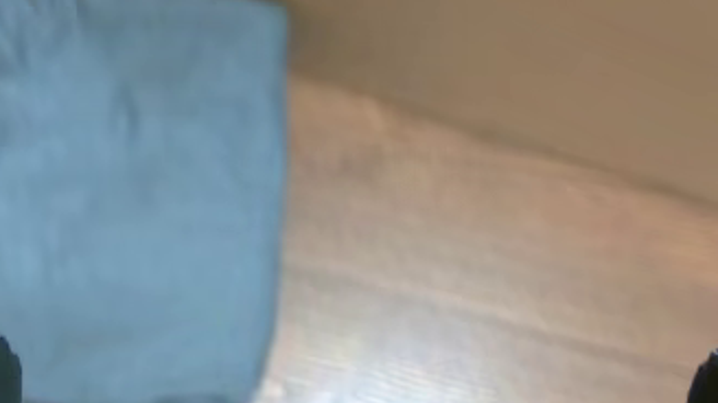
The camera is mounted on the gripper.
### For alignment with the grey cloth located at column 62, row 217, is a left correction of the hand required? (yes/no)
Yes.

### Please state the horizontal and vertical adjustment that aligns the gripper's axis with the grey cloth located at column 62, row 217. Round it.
Left 19 cm; down 18 cm.

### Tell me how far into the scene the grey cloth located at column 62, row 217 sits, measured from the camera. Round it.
45 cm.

